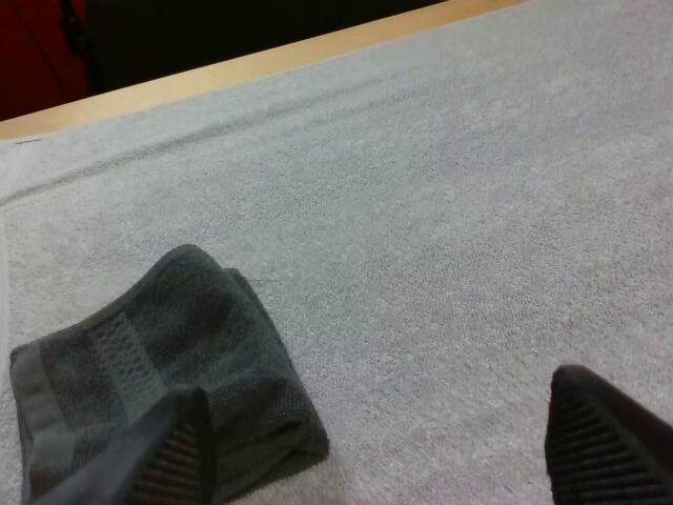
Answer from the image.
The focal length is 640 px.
Input: I'd like the distance from the camera to point column 239, row 279. (Unit: centimetres) Answer in JSON.
Output: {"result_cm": 42.0}
Input: I'd like the distance from the camera to the folded towel at column 158, row 368. (Unit: centimetres) Answer in JSON.
Output: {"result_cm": 36.3}
Input: I'd like the distance from the camera to point column 8, row 415. (Unit: centimetres) Answer in JSON.
Output: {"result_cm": 39.5}
Input: I'd like the distance from the camera to point column 597, row 287. (Unit: centimetres) Answer in JSON.
Output: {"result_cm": 39.8}
Input: I'd like the distance from the camera to point column 116, row 56. (Unit: centimetres) Answer in JSON.
Output: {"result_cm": 100.9}
Input: I'd like the distance from the camera to point column 39, row 323. (Unit: centimetres) Answer in JSON.
Output: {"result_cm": 44.6}
Input: How far away does point column 252, row 385 sit from the point where this was shot (centimetres)? Answer in JSON.
Output: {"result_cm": 32.0}
